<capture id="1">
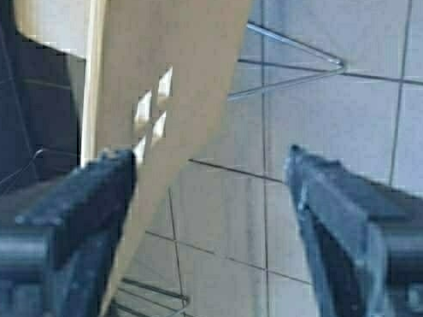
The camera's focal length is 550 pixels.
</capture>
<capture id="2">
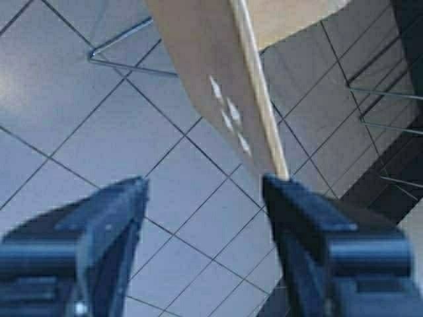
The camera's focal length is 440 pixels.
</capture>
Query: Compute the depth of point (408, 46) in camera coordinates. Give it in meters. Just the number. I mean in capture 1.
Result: 1.05
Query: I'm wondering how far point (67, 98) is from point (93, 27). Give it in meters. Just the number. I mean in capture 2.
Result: 0.20
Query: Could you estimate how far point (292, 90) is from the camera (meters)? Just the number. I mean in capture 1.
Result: 1.22
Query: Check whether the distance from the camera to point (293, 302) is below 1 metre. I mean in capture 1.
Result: Nope.
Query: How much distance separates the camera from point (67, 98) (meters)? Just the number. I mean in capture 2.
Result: 1.13
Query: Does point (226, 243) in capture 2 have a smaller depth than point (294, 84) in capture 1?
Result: Nope.
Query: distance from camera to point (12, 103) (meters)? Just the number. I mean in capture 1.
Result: 1.56
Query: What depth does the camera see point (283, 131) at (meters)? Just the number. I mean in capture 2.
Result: 1.57
